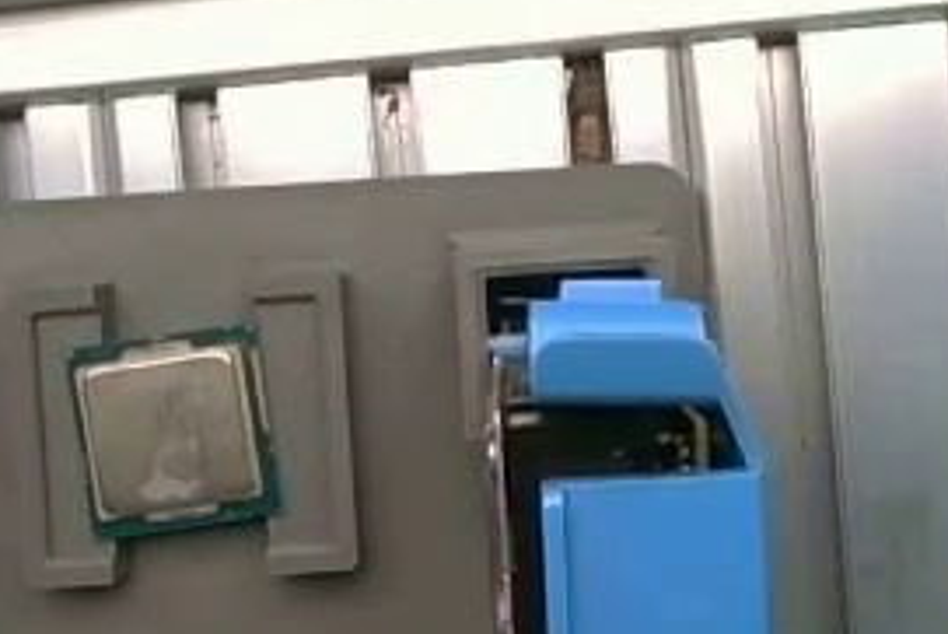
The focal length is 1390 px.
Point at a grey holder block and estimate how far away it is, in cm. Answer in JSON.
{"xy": [295, 295], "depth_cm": 26.8}
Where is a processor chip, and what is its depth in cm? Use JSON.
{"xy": [180, 457], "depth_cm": 26.5}
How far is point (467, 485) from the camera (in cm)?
27.7
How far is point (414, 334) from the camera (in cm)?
27.7
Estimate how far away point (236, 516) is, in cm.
26.7
